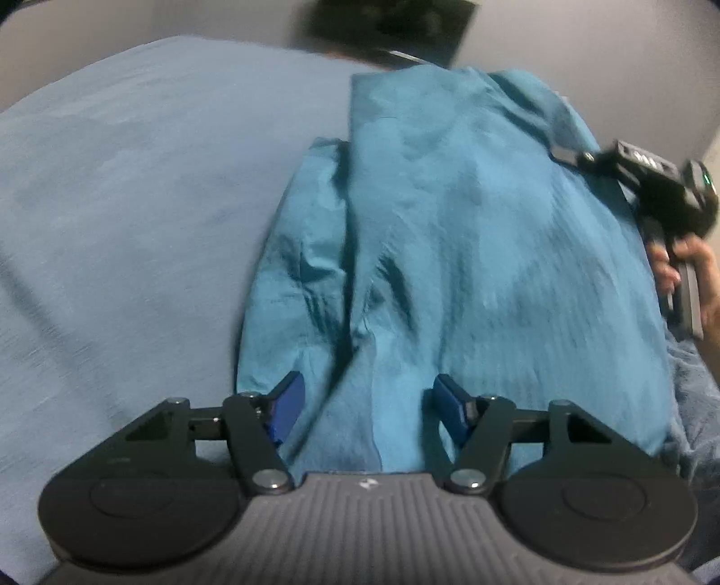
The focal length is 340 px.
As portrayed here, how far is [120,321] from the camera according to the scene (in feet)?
0.585

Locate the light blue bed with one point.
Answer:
[135, 203]

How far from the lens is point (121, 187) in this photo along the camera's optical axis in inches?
9.61

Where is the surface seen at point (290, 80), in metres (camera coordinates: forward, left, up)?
(0.560, 0.143, 0.434)

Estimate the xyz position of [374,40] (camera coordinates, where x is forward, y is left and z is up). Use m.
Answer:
(1.490, -0.070, 1.459)

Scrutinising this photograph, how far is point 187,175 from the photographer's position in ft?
0.956

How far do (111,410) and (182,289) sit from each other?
3.99 inches

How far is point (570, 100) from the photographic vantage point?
168.5 cm

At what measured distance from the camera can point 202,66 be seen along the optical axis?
51.1 centimetres

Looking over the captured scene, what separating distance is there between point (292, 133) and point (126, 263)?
300 mm

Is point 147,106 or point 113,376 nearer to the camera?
point 113,376

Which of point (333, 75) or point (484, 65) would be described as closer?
point (333, 75)

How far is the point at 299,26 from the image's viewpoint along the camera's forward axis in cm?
154.1

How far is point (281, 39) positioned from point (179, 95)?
178.6 centimetres

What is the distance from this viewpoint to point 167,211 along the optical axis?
25.3cm

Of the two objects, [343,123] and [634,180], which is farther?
[343,123]

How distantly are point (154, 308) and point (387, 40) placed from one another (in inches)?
77.75

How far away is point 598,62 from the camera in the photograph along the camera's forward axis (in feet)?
4.630
